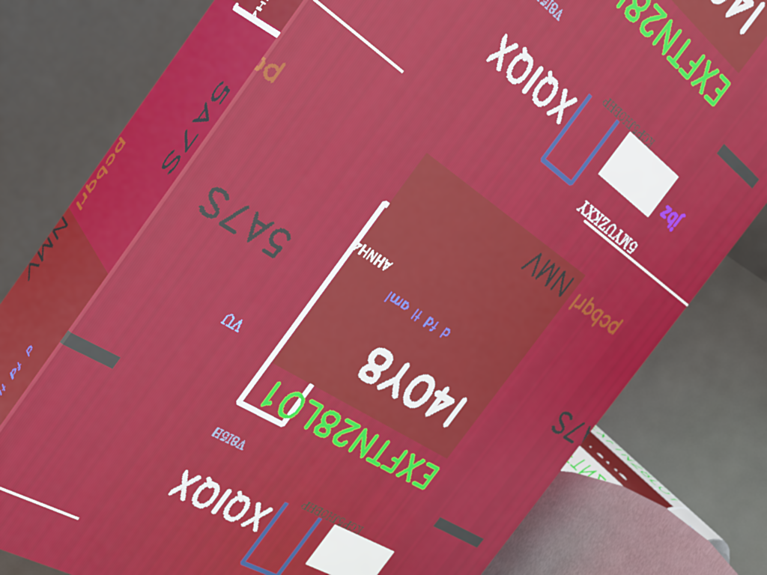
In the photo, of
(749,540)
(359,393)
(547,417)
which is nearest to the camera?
(359,393)

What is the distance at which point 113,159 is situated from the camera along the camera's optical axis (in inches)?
14.14

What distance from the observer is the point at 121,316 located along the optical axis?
329mm

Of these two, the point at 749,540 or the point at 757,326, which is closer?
the point at 749,540

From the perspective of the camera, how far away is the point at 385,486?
0.399m

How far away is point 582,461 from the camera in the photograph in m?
0.574

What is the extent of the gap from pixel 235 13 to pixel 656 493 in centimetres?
33.7

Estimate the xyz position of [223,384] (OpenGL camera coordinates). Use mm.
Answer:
(-49, -30, -353)

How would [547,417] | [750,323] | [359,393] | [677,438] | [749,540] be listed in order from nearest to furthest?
[359,393]
[547,417]
[749,540]
[677,438]
[750,323]

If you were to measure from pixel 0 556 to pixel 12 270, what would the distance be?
45.2 cm

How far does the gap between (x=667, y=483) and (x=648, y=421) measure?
43 mm

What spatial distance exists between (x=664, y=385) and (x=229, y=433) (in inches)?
15.26

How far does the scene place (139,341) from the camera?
33.5 cm

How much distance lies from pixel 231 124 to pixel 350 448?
0.123 meters

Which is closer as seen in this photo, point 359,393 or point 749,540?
point 359,393

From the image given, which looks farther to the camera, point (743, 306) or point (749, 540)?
point (743, 306)

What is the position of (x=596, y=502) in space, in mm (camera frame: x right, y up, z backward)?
(83, -84, -447)

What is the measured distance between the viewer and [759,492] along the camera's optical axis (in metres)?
0.625

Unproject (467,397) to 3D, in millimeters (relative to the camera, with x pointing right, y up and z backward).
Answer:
(29, -38, -399)

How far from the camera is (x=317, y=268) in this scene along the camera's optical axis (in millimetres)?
351

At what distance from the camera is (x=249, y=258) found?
0.339m

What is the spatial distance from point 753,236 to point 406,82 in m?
0.428

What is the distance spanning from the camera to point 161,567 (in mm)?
371
